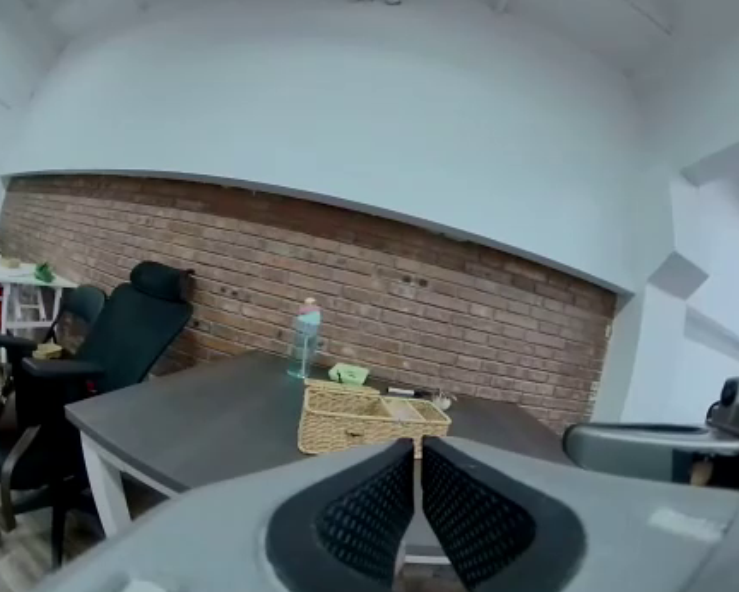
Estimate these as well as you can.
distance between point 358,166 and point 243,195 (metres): 0.578
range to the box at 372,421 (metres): 0.464
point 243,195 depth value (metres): 1.180
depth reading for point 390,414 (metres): 0.507
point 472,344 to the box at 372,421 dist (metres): 0.752
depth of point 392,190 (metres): 0.991
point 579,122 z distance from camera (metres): 0.955
